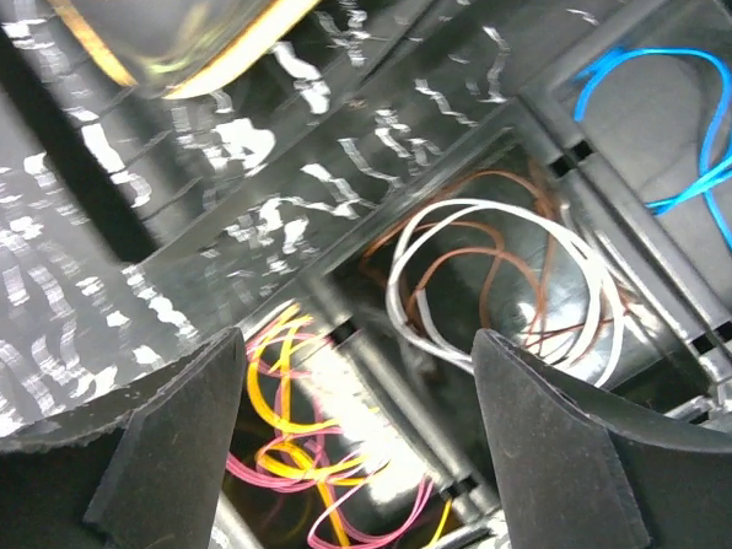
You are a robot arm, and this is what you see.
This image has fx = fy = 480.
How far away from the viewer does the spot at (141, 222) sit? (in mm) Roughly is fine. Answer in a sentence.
In camera coordinates, the spot at (141, 222) has a depth of 297 millimeters.
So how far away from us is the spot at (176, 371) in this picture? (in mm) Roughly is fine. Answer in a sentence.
Seen from the camera, the spot at (176, 371) lies at a depth of 105 millimeters.
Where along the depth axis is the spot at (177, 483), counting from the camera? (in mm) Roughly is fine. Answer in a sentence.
The spot at (177, 483) has a depth from the camera of 95 millimeters.
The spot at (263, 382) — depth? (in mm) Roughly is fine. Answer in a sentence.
The estimated depth of the spot at (263, 382) from the camera is 319 millimeters.
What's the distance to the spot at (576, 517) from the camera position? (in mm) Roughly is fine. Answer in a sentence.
From the lens, the spot at (576, 517) is about 78 millimeters away.
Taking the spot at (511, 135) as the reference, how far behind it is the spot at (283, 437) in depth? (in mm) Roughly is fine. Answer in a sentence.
The spot at (283, 437) is farther from the camera than the spot at (511, 135) by 107 millimeters.
